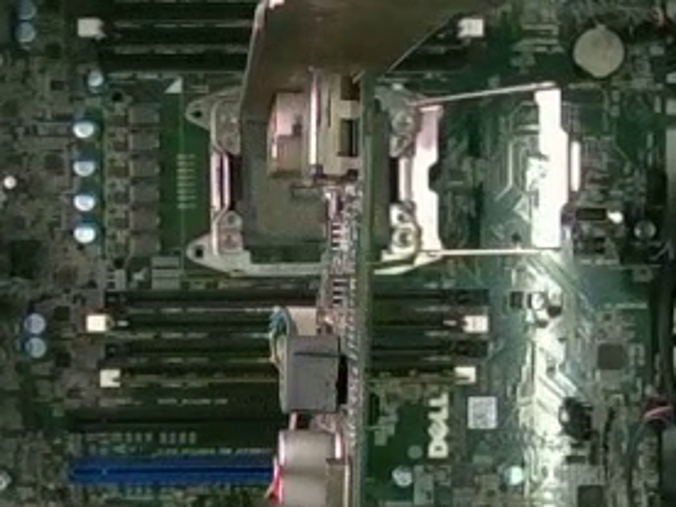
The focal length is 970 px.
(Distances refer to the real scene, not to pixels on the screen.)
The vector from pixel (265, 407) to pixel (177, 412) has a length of 4 cm.
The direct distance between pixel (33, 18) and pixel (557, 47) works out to 21 cm.
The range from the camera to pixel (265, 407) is 39 cm.
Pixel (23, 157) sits 38 cm from the camera.
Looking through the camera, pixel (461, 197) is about 40 cm away.
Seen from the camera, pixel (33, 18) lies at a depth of 38 cm.
